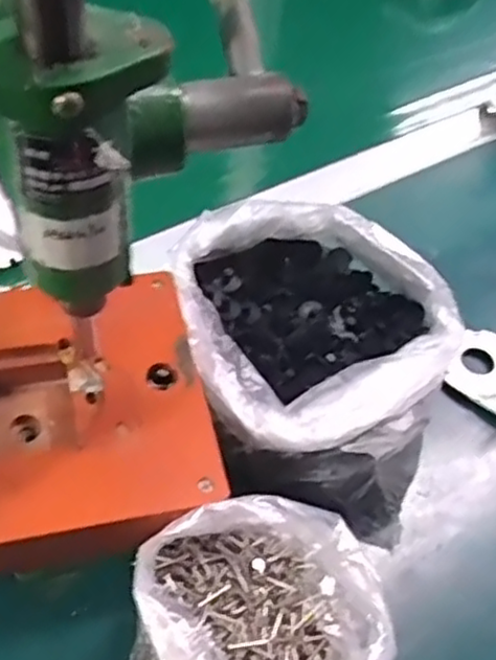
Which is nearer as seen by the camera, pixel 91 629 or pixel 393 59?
pixel 91 629

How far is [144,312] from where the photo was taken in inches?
16.38

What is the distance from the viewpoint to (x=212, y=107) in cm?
28.4

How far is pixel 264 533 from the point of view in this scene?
35.8cm

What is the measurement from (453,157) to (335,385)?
0.356 meters

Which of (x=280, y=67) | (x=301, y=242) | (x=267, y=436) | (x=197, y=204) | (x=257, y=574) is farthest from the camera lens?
(x=197, y=204)

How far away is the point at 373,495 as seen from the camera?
40.6 cm

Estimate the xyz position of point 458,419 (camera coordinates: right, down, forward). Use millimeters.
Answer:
(136, 58, 478)

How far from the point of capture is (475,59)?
2.517 ft

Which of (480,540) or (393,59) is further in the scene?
(393,59)

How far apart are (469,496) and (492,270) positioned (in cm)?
33.1

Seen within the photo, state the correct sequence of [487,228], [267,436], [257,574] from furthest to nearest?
[487,228], [267,436], [257,574]

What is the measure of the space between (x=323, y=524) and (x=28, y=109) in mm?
233

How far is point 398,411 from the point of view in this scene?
43.0 cm

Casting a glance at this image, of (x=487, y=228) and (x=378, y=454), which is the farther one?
(x=487, y=228)

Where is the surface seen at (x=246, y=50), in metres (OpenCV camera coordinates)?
(-0.001, -0.110, 0.292)

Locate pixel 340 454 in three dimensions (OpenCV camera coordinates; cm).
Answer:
(5.2, 7.0, 41.2)

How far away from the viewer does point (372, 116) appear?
3.300ft

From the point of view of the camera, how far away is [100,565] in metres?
0.380

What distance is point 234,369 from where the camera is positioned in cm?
41.5

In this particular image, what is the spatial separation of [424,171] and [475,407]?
310 millimetres

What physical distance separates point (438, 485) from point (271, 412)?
0.120m

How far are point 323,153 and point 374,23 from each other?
8.82 inches
